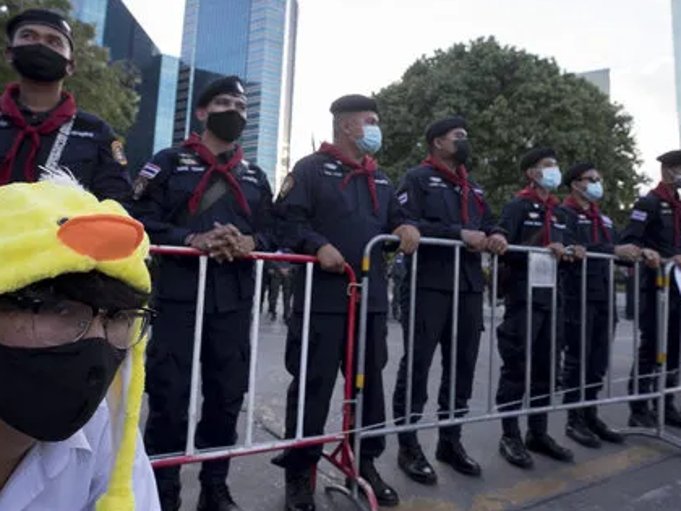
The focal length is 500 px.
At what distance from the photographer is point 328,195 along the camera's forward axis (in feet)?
10.1

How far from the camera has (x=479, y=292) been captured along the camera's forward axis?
11.2 feet

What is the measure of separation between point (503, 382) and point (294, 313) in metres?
1.75

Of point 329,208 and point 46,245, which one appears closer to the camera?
point 46,245

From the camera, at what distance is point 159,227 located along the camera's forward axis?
102 inches

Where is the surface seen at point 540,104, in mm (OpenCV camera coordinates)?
(6566, -4945, 15964)

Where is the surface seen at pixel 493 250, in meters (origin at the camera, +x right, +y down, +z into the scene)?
(1.00, -0.04, 3.23)

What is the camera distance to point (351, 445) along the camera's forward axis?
2.86 meters

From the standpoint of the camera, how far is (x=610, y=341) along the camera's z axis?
4.03m

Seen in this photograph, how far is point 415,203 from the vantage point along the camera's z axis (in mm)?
3624

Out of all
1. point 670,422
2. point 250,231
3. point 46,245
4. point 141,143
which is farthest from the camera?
point 141,143

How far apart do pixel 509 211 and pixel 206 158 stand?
2.60 m

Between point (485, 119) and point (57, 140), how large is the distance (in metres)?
15.5

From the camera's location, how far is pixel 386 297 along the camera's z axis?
2.99 metres

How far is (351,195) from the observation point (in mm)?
3124

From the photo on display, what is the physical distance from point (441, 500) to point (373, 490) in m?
0.41

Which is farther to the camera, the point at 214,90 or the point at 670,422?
the point at 670,422

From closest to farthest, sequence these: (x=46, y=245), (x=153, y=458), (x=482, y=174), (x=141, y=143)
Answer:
1. (x=46, y=245)
2. (x=153, y=458)
3. (x=482, y=174)
4. (x=141, y=143)

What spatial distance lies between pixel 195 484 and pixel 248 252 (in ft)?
4.90

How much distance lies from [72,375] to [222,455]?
5.37 feet

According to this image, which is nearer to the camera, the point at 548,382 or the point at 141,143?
the point at 548,382

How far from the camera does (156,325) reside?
2.46 m

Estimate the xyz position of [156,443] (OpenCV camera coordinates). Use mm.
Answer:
(-869, 888, 2434)
